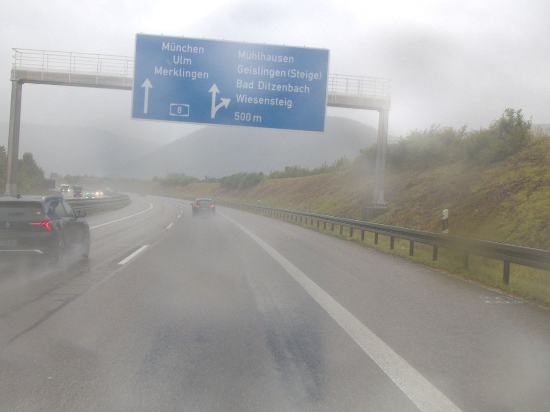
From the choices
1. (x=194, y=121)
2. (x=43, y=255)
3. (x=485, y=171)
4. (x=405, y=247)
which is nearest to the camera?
(x=43, y=255)

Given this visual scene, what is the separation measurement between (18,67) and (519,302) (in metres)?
31.8

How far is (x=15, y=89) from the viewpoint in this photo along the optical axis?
113ft

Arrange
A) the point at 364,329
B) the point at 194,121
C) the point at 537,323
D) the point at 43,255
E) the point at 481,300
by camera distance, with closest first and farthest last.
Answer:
the point at 364,329, the point at 537,323, the point at 481,300, the point at 43,255, the point at 194,121

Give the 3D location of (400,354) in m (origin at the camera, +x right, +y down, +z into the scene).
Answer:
(1.24, 1.40, 6.41)

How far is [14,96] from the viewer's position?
34.6 metres

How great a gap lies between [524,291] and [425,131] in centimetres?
3449

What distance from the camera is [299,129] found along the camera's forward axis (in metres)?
36.4

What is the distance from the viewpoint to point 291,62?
36.2 m

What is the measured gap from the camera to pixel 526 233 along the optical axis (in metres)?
20.2

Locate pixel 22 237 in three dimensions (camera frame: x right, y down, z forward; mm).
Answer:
(-4531, 540, 11244)

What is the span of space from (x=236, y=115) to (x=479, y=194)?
14.1 m

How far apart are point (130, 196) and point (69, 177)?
11.5 feet

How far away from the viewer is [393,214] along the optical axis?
34.6 meters

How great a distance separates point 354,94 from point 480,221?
13.8 metres

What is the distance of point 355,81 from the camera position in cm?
3603

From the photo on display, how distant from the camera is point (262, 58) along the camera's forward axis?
3601 centimetres

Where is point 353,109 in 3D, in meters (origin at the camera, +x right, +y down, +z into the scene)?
(4.45, -5.22, 36.31)

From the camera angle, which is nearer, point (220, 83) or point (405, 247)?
point (405, 247)

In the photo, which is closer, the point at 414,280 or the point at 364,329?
the point at 364,329

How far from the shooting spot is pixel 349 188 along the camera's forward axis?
36.5 m

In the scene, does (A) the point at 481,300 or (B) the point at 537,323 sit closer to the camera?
(B) the point at 537,323

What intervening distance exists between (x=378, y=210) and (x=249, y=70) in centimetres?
1047
